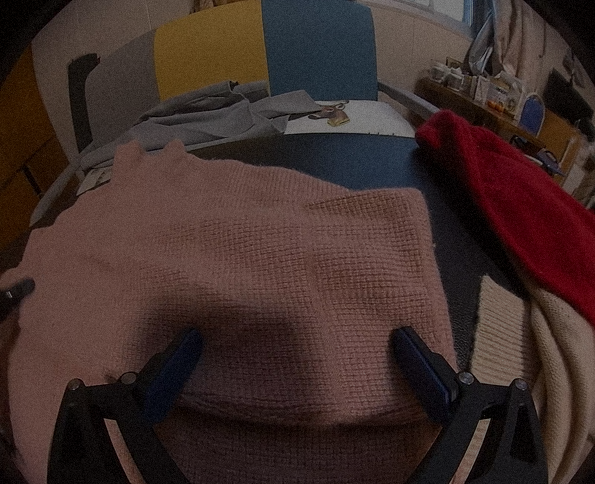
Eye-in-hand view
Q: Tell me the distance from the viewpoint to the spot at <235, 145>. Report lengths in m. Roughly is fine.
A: ~0.26 m.
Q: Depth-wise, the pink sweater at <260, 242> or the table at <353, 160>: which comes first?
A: The pink sweater.
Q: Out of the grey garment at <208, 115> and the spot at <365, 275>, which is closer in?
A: The spot at <365, 275>.
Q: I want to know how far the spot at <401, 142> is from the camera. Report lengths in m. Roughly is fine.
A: ~0.26 m.
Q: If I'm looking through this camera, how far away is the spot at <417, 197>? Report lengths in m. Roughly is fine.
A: ~0.13 m.
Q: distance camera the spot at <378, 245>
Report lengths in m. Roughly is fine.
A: ~0.12 m.
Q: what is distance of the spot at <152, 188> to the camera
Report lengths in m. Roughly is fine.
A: ~0.19 m.
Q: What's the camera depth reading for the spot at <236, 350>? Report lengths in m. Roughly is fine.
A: ~0.10 m.
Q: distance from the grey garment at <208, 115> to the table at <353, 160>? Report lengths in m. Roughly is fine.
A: ~0.51 m.
